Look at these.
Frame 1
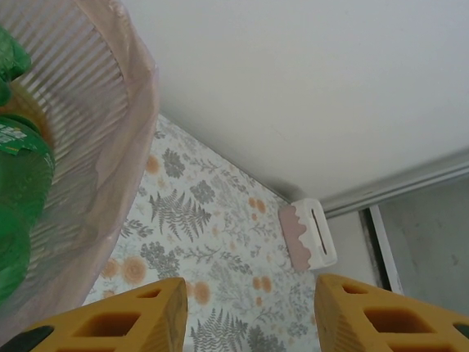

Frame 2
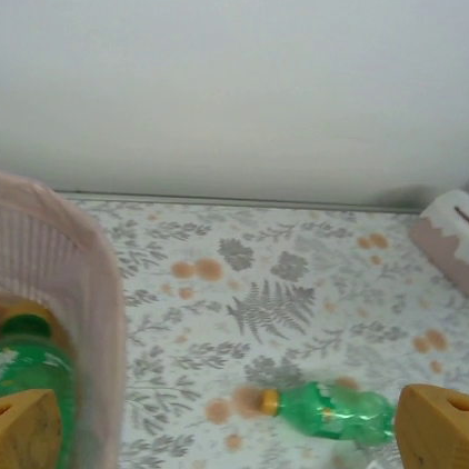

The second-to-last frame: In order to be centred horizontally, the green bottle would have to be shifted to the right.
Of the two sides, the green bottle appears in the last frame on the right.
